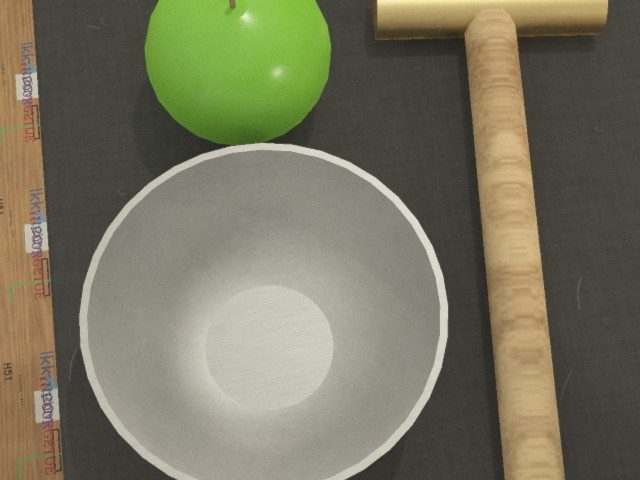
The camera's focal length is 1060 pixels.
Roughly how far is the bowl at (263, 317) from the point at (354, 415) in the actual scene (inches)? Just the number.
2.4

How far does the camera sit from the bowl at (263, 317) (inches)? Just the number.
18.6

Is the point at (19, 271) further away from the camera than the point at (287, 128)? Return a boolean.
True

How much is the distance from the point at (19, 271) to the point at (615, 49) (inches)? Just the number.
37.1

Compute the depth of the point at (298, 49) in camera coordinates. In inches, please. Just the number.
17.7

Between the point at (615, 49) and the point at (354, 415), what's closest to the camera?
point at (354, 415)

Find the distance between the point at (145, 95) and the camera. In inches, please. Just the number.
20.3

